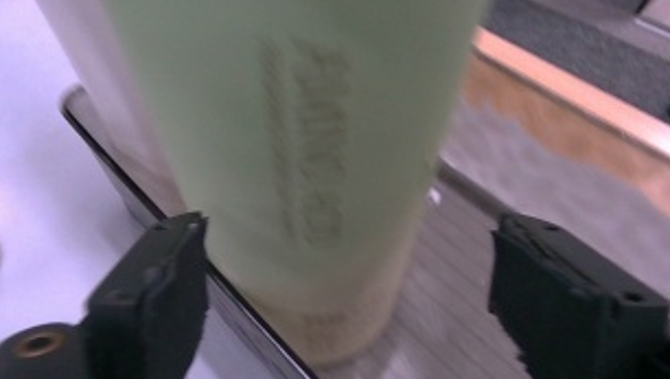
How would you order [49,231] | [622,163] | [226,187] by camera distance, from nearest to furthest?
[226,187] → [622,163] → [49,231]

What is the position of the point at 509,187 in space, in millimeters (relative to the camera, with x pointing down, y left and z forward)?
(-1, -90, 253)

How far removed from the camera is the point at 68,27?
0.150 meters

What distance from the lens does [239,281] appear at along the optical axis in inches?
5.88

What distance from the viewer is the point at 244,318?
0.158 metres

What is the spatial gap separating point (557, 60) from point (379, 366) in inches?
51.81

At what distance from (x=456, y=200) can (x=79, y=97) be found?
0.191m

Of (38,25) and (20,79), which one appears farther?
(38,25)

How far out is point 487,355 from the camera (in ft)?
0.696

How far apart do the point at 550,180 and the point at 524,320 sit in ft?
0.515

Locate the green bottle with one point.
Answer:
(305, 119)

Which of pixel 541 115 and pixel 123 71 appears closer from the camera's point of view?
pixel 123 71

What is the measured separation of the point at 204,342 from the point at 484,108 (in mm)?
172

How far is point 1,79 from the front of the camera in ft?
1.043

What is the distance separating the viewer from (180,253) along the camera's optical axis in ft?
0.265

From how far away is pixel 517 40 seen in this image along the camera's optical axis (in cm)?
136.8

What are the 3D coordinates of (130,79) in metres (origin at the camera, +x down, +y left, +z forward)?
(-0.038, 0.071, 0.163)

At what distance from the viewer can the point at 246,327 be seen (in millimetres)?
166
